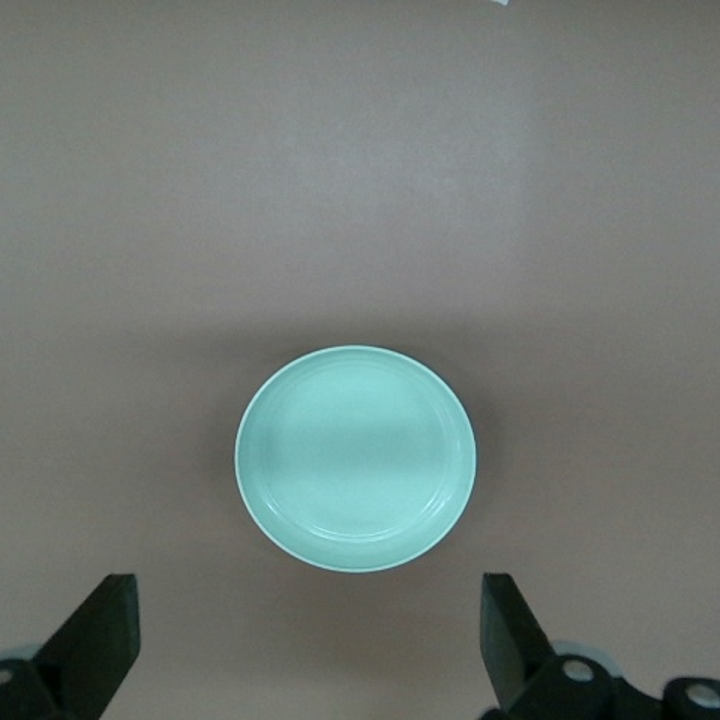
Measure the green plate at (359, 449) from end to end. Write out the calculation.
Physical span ≈ 19.6 cm
Endpoints: (236, 459), (474, 459)
Span in pixels = 474 − 236 = 238 px
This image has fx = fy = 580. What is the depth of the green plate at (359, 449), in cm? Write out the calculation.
Depth = focal length × physical span / span in pixels = 580 × 19.6 / 238 = 47.8 cm
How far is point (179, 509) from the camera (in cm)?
51.4
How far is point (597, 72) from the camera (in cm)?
43.7
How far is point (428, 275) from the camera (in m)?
0.470
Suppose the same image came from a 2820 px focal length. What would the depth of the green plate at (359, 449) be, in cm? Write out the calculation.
Depth = focal length × physical span / span in pixels = 2820 × 19.6 / 238 = 232.2 cm
